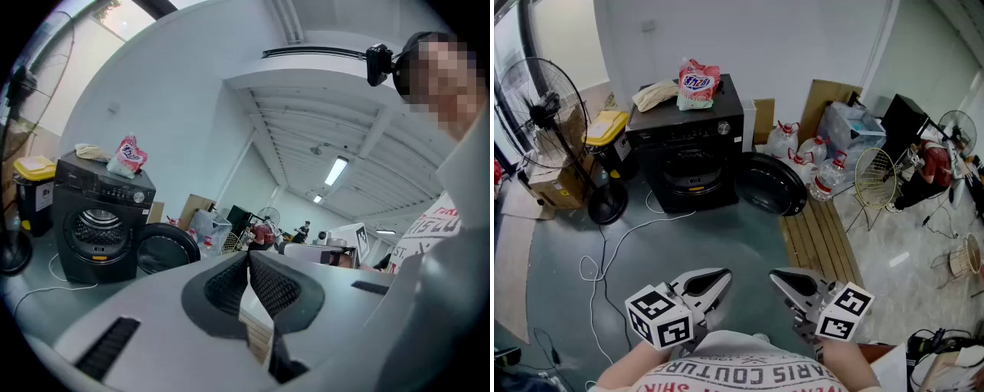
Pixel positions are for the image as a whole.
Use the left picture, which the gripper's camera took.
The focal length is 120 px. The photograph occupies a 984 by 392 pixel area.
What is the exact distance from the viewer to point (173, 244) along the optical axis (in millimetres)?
599

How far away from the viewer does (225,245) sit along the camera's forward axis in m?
2.281

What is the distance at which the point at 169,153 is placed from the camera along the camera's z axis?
1.178 m

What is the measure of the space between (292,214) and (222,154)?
15.697ft

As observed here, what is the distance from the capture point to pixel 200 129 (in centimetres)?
136.6

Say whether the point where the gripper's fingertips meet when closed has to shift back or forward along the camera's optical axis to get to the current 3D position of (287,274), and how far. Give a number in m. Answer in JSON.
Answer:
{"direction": "back", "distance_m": 0.046}

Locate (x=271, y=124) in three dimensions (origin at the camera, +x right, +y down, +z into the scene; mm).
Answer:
(538, -1459, 2141)

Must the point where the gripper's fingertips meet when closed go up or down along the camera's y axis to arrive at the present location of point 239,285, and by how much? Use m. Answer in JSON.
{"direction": "down", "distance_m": 0.030}

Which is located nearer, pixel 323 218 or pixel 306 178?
pixel 306 178

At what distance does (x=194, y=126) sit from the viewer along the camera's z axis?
127.8cm

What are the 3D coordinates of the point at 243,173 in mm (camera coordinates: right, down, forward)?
(-73, -526, 2781)

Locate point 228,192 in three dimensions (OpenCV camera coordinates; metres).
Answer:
(-0.396, -0.054, 2.584)

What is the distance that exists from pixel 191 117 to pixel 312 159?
264.8 centimetres

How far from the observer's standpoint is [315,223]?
16.304ft

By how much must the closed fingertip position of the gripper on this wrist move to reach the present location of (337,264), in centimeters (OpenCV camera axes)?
(14.0, 6.0, 3.1)

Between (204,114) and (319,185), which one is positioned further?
(319,185)

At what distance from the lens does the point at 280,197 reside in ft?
19.474

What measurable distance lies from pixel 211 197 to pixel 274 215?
7.948 ft

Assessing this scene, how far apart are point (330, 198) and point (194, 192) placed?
471.9cm

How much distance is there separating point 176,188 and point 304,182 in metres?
4.283

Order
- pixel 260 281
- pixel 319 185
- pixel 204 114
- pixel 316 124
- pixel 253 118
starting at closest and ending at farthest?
1. pixel 260 281
2. pixel 204 114
3. pixel 316 124
4. pixel 253 118
5. pixel 319 185

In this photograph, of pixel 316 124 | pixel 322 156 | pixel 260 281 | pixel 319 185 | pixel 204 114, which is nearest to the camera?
pixel 260 281

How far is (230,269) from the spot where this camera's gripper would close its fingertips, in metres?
0.035

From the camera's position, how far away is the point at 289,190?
5.832m

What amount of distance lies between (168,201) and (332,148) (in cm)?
284.6

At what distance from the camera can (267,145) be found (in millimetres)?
2732

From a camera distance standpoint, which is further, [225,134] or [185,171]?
[225,134]
